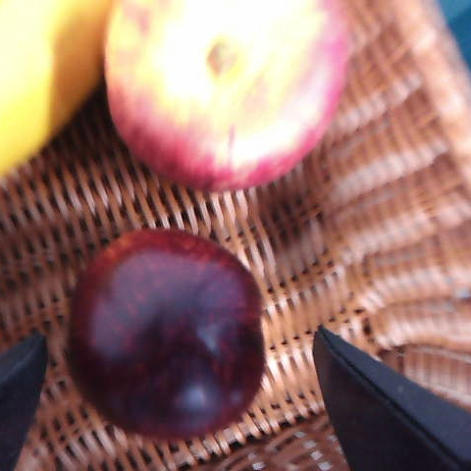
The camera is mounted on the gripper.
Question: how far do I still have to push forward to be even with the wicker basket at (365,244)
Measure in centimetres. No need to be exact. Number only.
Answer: 5

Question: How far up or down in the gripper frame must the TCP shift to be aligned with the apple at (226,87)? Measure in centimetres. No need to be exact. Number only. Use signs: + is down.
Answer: -7

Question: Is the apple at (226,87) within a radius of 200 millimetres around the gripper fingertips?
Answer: yes

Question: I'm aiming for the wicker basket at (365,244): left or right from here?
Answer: right

